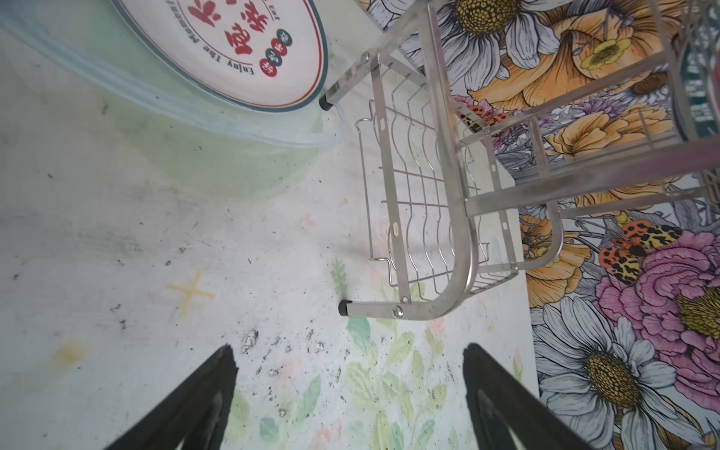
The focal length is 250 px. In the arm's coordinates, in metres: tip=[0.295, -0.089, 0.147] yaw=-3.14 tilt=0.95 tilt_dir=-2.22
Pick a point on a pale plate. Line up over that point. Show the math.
Pale plate: at (248, 49)
Going straight down, the gripper lands at: (236, 318)
Error right in the image ≈ -0.010 m (measured in the arm's xy plane; from this camera angle, the point appears right of the landing spot)
Error up in the image ≈ 0.242 m
Image right, in the arm's axes = (cos(yaw), sin(yaw)) = (cos(-3.14), sin(-3.14)) = (-1.000, -0.002)
Image up, in the arm's axes = (-sin(yaw), cos(yaw)) = (0.002, -1.000)
Move = error right × image right + error up × image up = -0.010 × (-1.000, -0.002) + 0.242 × (0.002, -1.000) = (0.010, -0.242) m
Target = tip + move = (0.295, -0.089) + (0.010, -0.242) = (0.305, -0.331) m
Distance to move = √(0.010² + (-0.242)²) = 0.242 m
Lined up already (within 0.02 m)? 0.242 ≥ 0.02, so no
